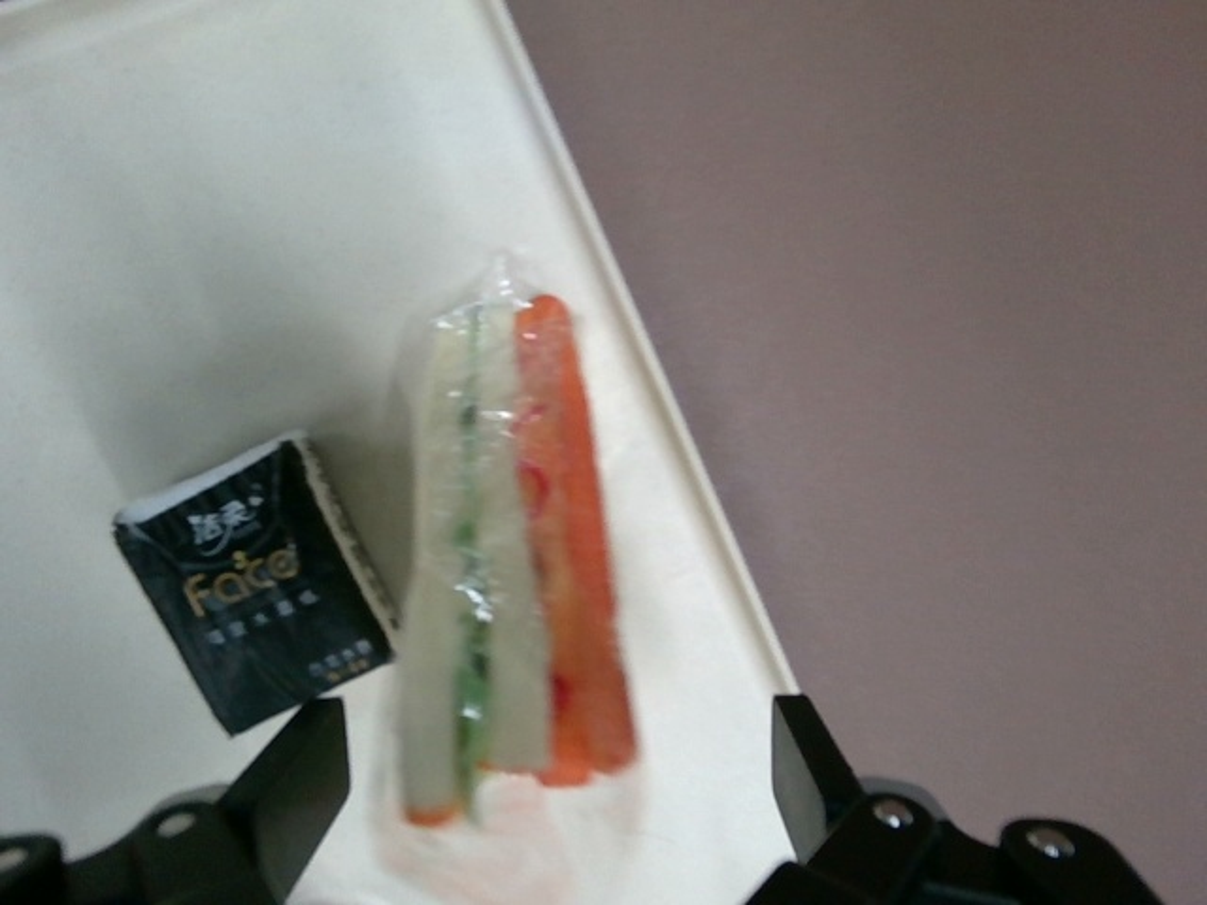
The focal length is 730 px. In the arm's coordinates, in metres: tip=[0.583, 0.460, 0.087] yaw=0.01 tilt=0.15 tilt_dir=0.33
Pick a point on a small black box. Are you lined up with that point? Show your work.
Small black box: at (257, 583)
Going straight down, the gripper lands at: (555, 642)
Error right in the picture ≈ -0.081 m
Error up in the picture ≈ 0.015 m
Picture right, in the arm's axes = (cos(yaw), sin(yaw)) = (cos(0.01), sin(0.01)) = (1.000, 0.010)
Picture up, in the arm's axes = (-sin(yaw), cos(yaw)) = (-0.010, 1.000)
Move = error right · picture right + error up · picture up = -0.081 · (1.000, 0.010) + 0.015 · (-0.010, 1.000) = (-0.081, 0.014) m
Target = tip + move = (0.583, 0.460) + (-0.081, 0.014) = (0.502, 0.474) m
Distance to move = √((-0.081)² + 0.014²) = 0.082 m
Lined up (within 0.02 m)? 0.082 ≥ 0.02, so no
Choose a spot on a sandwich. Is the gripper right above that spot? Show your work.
Sandwich: at (512, 568)
Going straight down, the gripper lands at: (555, 642)
Error right in the picture ≈ -0.011 m
Error up in the picture ≈ 0.020 m
Picture right, in the arm's axes = (cos(yaw), sin(yaw)) = (cos(0.01), sin(0.01)) = (1.000, 0.010)
Picture up, in the arm's axes = (-sin(yaw), cos(yaw)) = (-0.010, 1.000)
Move = error right · picture right + error up · picture up = -0.011 · (1.000, 0.010) + 0.020 · (-0.010, 1.000) = (-0.011, 0.020) m
Target = tip + move = (0.583, 0.460) + (-0.011, 0.020) = (0.572, 0.480) m
Distance to move = √((-0.011)² + 0.020²) = 0.023 m
Lined up (within 0.02 m)? 0.023 ≥ 0.02, so no
